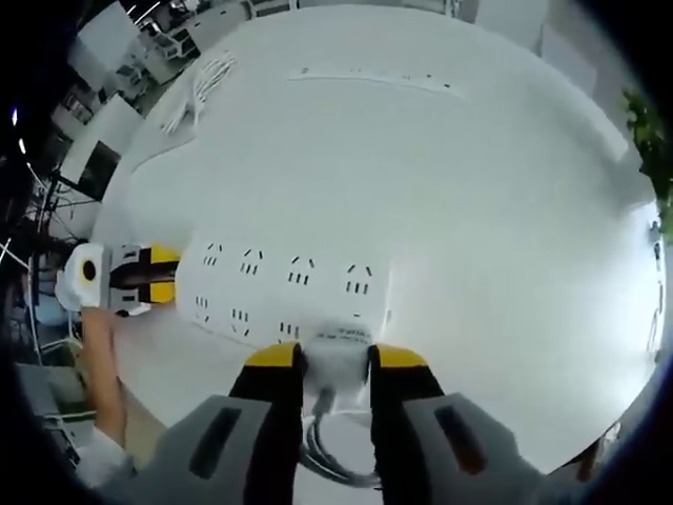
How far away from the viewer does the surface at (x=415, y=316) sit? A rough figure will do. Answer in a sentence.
The photo places the surface at (x=415, y=316) at a depth of 18 cm.
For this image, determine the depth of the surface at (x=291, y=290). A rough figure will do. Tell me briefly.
The surface at (x=291, y=290) is at a depth of 17 cm.
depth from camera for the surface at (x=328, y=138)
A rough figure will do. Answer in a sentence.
Relative to the camera, the surface at (x=328, y=138) sits at a depth of 23 cm.
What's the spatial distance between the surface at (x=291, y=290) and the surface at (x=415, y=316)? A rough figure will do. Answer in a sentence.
The distance of the surface at (x=291, y=290) from the surface at (x=415, y=316) is about 11 cm.
